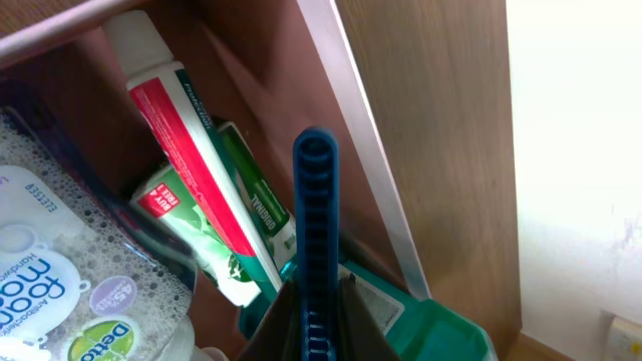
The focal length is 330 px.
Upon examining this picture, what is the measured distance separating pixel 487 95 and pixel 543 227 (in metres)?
0.276

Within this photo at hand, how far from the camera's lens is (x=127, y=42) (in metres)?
0.109

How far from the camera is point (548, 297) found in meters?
0.616

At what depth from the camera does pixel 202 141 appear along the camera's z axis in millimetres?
119

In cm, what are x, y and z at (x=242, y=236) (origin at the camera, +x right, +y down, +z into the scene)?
(-3.3, 2.3, 13.5)

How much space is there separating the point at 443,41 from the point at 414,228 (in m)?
0.175

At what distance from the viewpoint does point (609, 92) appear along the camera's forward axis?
0.324 m

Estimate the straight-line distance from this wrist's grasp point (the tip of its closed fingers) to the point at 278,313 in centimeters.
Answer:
2.5

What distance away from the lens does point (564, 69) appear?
339 mm

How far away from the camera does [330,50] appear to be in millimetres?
98

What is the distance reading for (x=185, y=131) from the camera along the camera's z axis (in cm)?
11.6

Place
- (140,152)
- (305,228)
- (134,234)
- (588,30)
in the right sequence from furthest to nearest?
1. (588,30)
2. (140,152)
3. (134,234)
4. (305,228)

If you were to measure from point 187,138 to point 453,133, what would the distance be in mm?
283

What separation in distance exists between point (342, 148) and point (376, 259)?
8.3 cm

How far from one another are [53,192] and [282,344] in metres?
0.088

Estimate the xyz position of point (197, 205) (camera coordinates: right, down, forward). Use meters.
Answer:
(-0.055, 0.010, 0.143)

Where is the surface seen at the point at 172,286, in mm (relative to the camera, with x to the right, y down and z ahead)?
(-61, 43, 132)

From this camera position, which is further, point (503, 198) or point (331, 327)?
point (503, 198)

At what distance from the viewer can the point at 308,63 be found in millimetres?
108

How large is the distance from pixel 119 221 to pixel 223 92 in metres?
0.080

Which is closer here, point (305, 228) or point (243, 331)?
point (305, 228)

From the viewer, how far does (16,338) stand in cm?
9.9

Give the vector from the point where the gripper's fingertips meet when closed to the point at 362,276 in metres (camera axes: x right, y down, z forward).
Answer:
(0.023, 0.017, 0.079)

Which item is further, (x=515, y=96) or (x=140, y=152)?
(x=515, y=96)

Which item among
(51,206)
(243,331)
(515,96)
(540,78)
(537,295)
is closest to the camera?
(51,206)

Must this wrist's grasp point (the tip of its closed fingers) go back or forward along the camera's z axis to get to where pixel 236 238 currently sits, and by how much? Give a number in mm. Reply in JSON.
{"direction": "forward", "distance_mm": 40}

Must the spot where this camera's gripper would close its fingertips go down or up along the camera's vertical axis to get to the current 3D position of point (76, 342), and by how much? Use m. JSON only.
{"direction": "down", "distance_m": 0.021}
